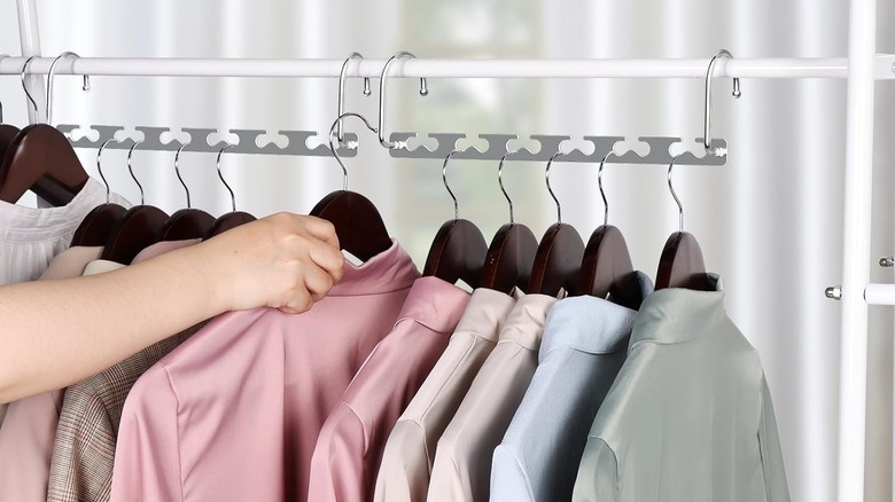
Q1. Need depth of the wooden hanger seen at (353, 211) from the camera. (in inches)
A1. 57.6 inches

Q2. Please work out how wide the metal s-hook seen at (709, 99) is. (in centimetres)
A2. 2.6 centimetres

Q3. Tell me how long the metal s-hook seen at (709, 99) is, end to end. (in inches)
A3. 3.2 inches

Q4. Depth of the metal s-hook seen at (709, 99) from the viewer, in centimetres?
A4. 137.9 centimetres

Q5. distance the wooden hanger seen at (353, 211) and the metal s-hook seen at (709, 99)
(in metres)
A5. 0.307 metres

